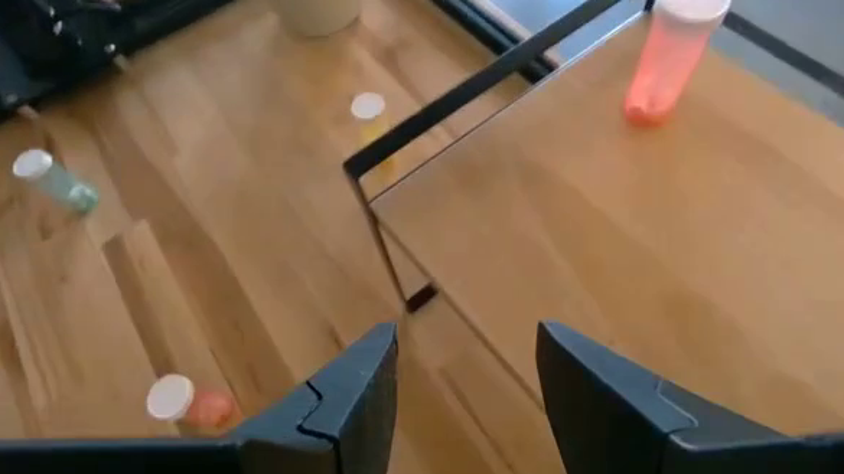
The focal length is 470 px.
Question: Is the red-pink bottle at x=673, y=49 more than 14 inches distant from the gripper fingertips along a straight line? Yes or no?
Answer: No.

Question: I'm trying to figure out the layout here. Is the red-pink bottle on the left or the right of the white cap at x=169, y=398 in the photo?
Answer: Right.

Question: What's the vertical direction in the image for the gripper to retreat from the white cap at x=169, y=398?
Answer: Up.

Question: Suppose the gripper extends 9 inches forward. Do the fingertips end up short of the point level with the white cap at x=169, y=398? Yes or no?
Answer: No.

